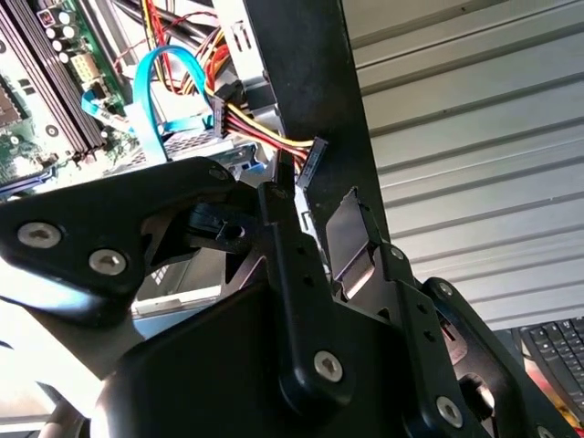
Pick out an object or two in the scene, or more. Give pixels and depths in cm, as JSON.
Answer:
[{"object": "black connector", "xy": [312, 163], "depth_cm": 15.1}]

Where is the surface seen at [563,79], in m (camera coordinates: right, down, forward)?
(0.231, -0.117, 0.303)

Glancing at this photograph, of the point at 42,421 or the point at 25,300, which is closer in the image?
the point at 25,300

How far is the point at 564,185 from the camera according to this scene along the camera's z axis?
0.352 m

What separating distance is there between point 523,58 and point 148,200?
0.335 m

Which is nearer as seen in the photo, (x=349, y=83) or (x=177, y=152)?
(x=349, y=83)

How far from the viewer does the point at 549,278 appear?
41.1cm

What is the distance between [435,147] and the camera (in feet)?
1.111

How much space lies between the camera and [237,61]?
5.91 inches

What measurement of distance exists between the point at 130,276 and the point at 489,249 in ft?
1.348

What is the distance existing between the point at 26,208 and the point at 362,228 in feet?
0.338

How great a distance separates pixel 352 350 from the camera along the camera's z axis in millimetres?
79

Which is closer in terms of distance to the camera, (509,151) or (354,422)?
(354,422)

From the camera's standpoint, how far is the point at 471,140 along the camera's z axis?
0.333 m

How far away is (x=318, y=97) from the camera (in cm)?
15.1

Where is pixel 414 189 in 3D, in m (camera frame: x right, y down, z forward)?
(0.124, -0.028, 0.362)

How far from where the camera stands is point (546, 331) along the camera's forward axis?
546 millimetres

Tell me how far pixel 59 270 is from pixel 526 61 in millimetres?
361
